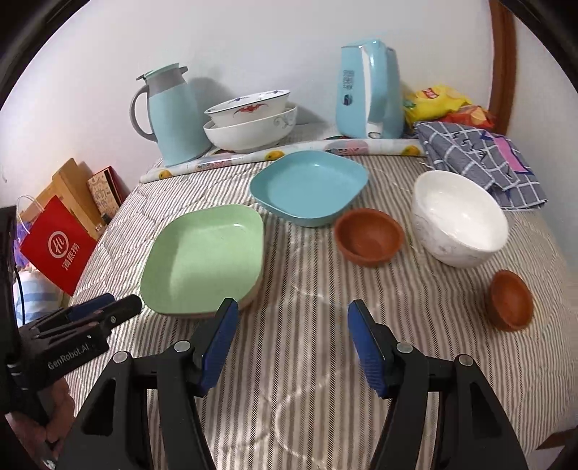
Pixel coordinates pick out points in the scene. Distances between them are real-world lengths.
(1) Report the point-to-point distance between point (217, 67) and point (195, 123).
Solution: 162 mm.
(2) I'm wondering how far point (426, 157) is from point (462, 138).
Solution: 85 mm.
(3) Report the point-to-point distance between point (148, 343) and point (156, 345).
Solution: 14 mm.
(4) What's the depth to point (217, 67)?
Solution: 383 mm.
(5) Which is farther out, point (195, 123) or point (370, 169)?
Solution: Point (195, 123).
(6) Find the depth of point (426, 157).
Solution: 340 mm.
